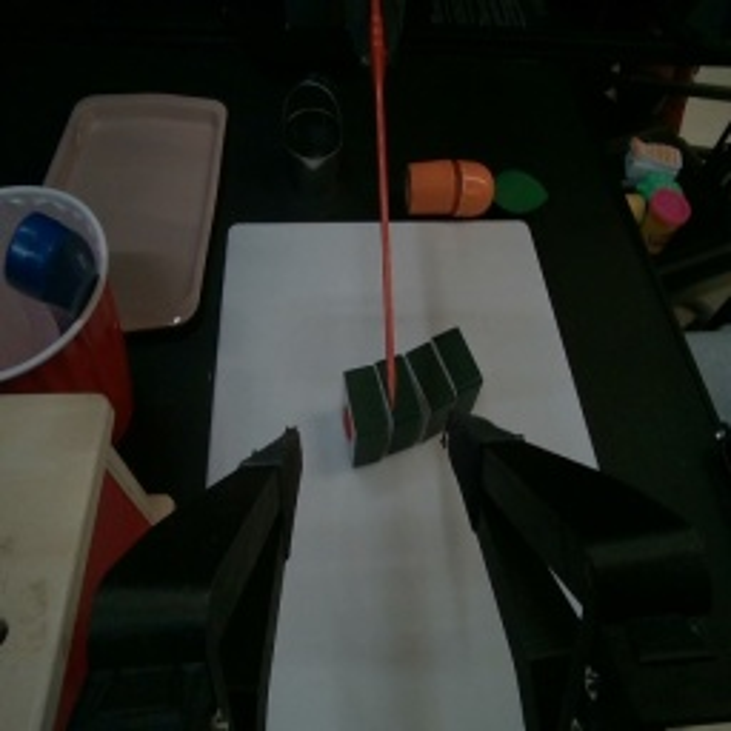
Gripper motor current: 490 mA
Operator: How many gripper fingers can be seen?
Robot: Two gripper fingers can be seen.
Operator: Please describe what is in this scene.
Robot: A black two-fingered gripper reaches over a pale board on a dark table, with a sliced block-like object lying between its fingers and a thin rod appearing to point down at it. Around the board are a shallow tray, a cup with something inside, a toy that looks like a carrot, and a wooden object. A few small colourful items sit off to the right.
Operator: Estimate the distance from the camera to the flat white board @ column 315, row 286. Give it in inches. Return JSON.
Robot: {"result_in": 16.2}
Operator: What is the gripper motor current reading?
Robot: The gripper motor current is 490 mA.
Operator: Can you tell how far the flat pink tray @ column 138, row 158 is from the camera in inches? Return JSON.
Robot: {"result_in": 18.5}
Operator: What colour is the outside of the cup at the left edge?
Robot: The outside of the cup is red.
